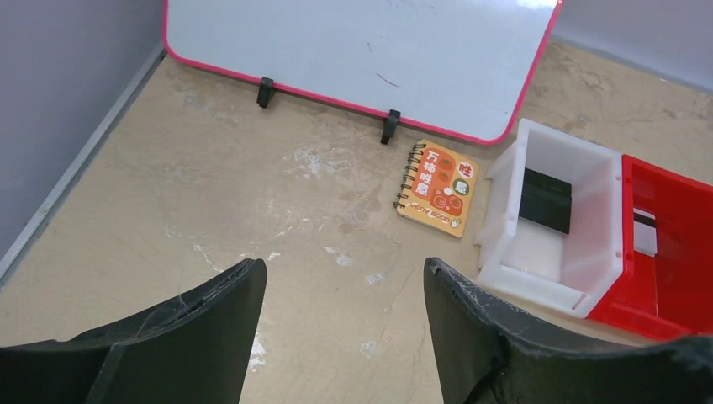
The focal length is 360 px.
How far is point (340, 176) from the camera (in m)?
0.419
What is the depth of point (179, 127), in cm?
41.2
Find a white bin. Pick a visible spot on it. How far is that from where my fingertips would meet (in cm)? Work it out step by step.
Where the fingertips would meet: at (342, 266), depth: about 14.8 cm
White bin: at (553, 268), depth: about 41.4 cm
Forward = object depth - fingertip depth = 41.4 - 14.8 = 26.6 cm
Right of the fingertips: about 22.9 cm
Down from the fingertips: about 4.8 cm
Total distance = sqrt(forward^2 + right^2 + down^2) = sqrt(26.6^2 + 22.9^2 + 4.8^2) = 35.4 cm
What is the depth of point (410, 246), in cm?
40.0
